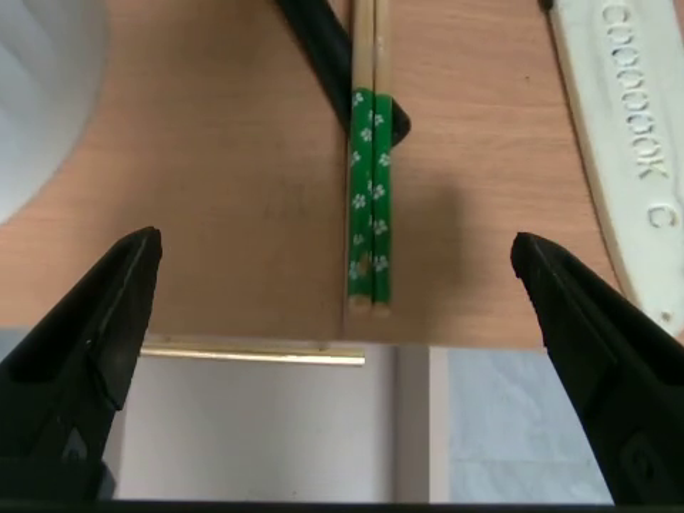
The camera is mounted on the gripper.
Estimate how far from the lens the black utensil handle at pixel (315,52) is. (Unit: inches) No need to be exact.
Looks like 8 inches.

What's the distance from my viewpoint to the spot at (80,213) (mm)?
173 millimeters or so.

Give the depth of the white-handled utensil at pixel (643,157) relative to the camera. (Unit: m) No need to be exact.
It's roughly 0.19 meters from the lens.

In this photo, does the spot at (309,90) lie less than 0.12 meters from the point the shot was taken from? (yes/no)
No

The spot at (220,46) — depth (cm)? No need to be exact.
Close to 20 centimeters.

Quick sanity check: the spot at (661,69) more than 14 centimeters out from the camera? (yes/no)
Yes

